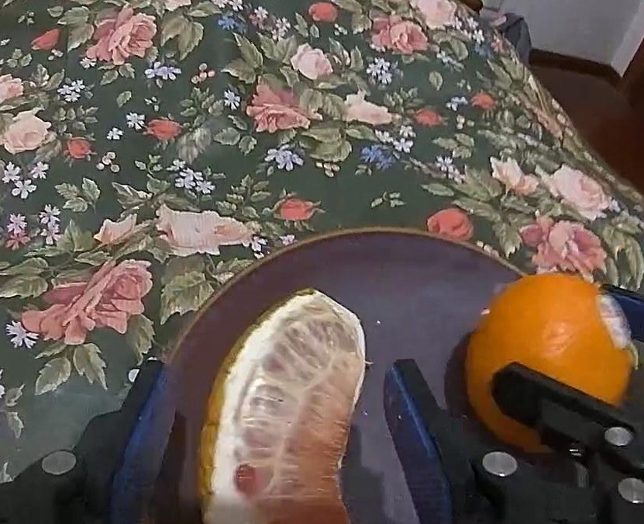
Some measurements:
Question: How far does point (346, 245) lie from the point of view of this shot?
[1] 13 cm
[2] 20 cm
[3] 8 cm
[4] 32 cm
Answer: 2

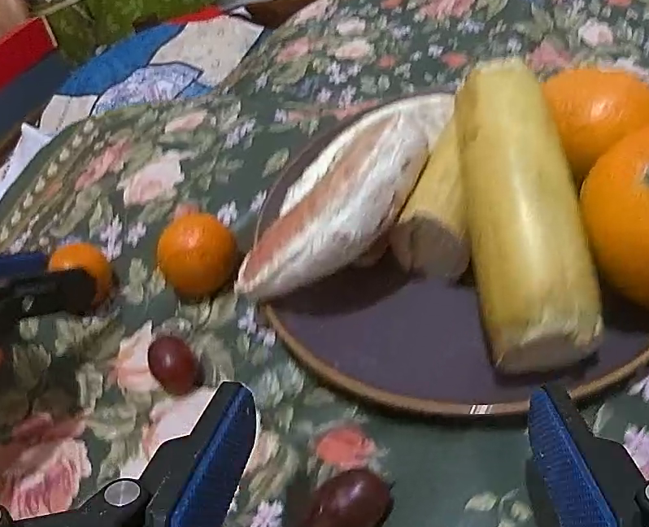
Question: How far does point (73, 149) lie from the point of view of this shot?
[1] 21 cm
[2] 41 cm
Answer: 2

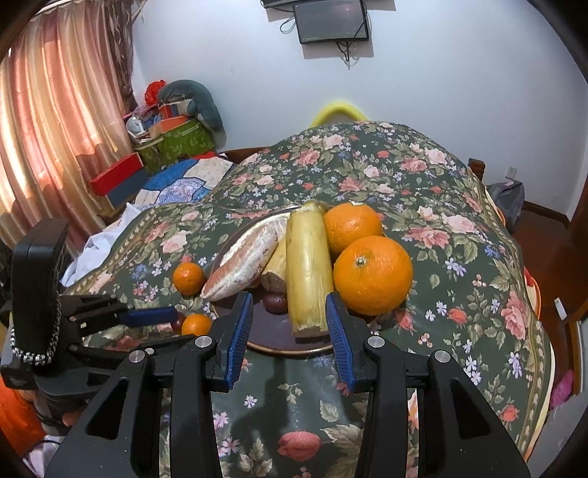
Question: How far does point (431, 177) lie from the point of view of this shot?
[1] 82 cm
[2] 38 cm
Answer: 2

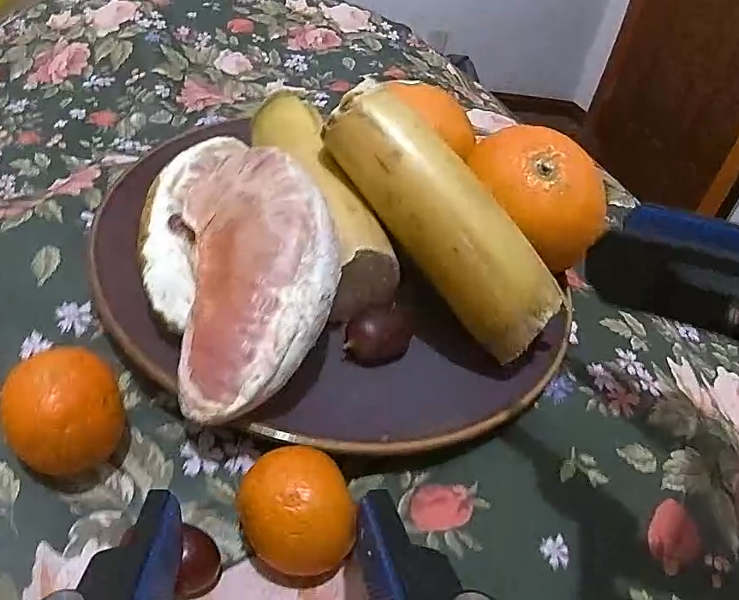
Question: How far does point (152, 359) lie from the point of view of this shot?
[1] 15 cm
[2] 24 cm
Answer: 1

